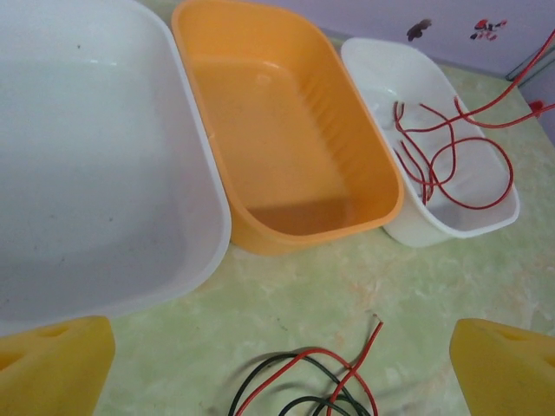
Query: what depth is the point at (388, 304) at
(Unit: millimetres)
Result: 315 millimetres
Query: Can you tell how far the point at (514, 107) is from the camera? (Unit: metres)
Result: 0.620 metres
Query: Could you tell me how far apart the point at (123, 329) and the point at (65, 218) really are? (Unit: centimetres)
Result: 8.7 centimetres
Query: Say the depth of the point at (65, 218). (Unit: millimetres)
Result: 236 millimetres
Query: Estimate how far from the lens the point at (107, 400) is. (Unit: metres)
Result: 0.203 metres
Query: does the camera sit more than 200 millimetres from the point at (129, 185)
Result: yes
